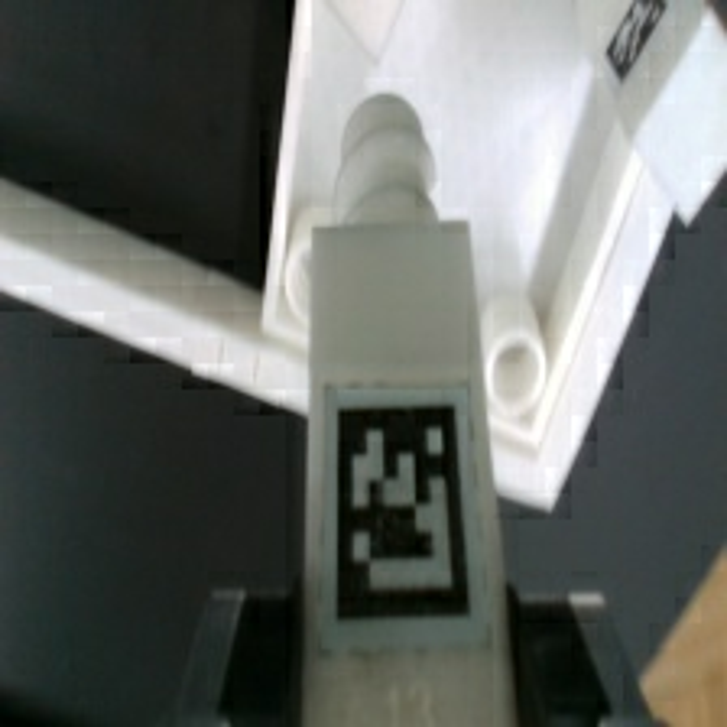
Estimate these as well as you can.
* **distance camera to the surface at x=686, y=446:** 333mm
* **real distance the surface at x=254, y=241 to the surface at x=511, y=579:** 233mm
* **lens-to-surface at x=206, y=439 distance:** 348mm
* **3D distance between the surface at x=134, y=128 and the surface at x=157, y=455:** 135mm
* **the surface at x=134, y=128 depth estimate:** 276mm
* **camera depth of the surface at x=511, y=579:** 383mm
